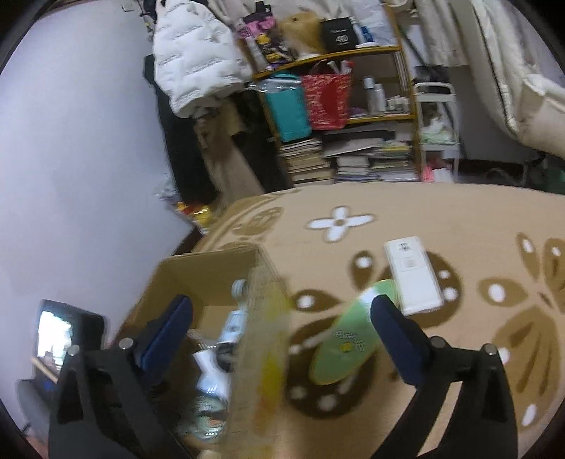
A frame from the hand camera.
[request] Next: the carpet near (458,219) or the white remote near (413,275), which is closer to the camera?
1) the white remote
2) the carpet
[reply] 1
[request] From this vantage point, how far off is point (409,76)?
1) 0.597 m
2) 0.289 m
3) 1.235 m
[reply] 1
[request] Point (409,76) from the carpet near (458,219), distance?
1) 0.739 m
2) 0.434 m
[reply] 1
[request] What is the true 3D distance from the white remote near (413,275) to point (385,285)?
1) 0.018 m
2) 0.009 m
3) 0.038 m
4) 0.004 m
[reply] 3
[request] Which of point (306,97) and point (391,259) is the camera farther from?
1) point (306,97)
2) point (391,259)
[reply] 1
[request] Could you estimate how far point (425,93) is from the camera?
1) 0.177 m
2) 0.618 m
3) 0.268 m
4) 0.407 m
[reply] 2
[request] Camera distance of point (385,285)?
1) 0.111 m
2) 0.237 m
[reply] 2
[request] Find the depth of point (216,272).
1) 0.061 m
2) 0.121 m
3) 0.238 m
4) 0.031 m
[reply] 3
